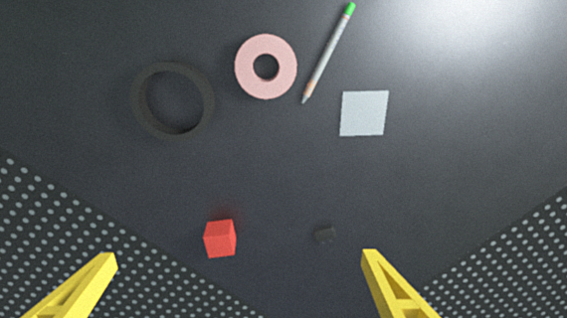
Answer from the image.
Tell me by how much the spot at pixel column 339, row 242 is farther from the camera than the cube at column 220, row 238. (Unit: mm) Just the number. 63
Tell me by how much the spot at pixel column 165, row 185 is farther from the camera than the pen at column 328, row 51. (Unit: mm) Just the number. 64
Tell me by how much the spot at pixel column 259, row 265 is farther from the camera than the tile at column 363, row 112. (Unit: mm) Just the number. 94
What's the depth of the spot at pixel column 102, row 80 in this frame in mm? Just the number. 345
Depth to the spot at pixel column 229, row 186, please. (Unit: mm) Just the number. 413
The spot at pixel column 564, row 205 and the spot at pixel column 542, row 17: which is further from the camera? spot at pixel column 564, row 205
